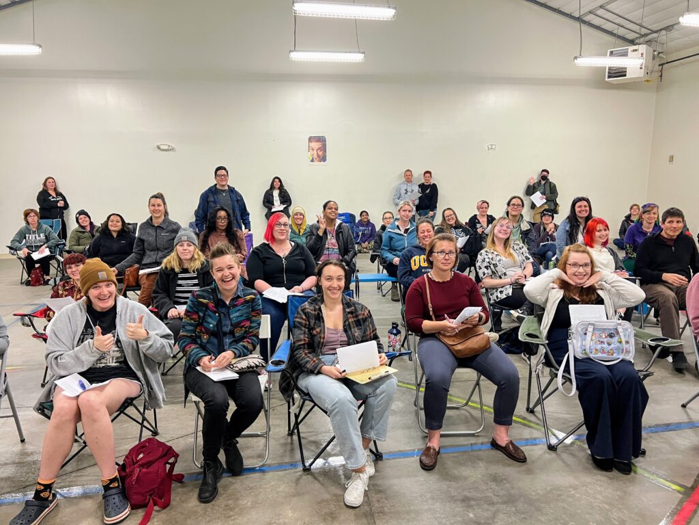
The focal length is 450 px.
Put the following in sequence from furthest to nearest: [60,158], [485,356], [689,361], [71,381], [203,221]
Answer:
[60,158]
[203,221]
[689,361]
[485,356]
[71,381]

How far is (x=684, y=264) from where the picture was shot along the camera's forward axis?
441 cm

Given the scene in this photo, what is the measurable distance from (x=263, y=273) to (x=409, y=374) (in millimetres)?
1573

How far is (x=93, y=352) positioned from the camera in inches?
95.0

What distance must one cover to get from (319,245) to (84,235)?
4.50 meters

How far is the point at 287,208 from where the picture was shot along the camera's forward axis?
1034 cm

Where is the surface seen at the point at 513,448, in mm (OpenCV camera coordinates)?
(963, 1087, 2627)

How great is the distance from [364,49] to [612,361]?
9488 millimetres

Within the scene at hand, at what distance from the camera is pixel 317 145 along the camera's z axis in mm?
10547

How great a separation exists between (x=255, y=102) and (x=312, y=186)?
90.1 inches

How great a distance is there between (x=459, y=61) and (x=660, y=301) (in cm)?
825

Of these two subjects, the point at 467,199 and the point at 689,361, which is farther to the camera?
the point at 467,199

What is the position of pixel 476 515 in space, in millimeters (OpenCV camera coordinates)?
(617, 1225, 2170)

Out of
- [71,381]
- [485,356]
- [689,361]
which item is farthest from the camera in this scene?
[689,361]

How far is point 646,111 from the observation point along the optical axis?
37.3 feet

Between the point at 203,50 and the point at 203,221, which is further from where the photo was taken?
the point at 203,50

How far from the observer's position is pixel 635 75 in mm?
10312

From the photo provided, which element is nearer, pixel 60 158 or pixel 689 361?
pixel 689 361

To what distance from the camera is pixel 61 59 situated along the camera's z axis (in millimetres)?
9609

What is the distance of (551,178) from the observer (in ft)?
36.9

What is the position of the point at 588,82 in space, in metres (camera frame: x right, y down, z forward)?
(5.92, -4.46, 11.11)

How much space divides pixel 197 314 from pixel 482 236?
560 centimetres

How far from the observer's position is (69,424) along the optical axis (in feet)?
7.23
